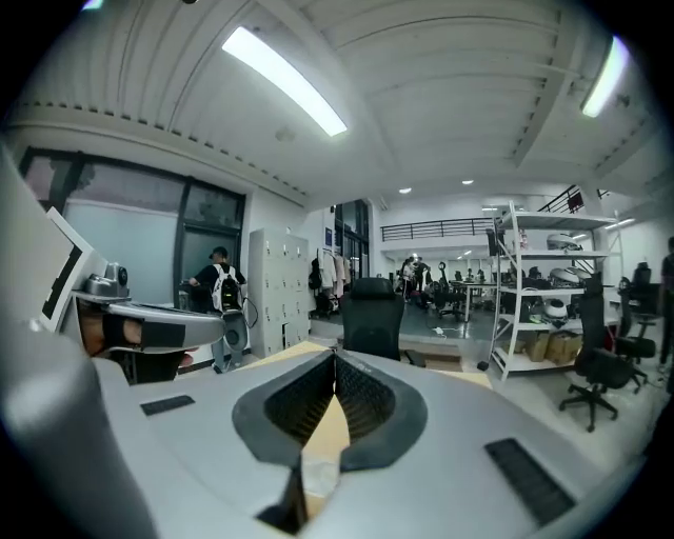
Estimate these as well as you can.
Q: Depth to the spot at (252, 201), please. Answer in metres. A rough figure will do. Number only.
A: 2.2
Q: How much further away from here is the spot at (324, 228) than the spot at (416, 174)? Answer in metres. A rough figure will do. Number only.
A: 1.8
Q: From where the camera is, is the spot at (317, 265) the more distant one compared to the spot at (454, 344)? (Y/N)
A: Y
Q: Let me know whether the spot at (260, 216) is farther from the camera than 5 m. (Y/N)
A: N
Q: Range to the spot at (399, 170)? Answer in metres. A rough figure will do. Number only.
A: 2.1
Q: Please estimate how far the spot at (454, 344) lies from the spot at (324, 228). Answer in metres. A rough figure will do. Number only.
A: 3.4
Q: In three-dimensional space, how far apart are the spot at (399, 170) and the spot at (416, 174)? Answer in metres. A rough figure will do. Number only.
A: 0.3
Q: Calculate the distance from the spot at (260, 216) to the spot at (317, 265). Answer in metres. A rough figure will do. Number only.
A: 1.4
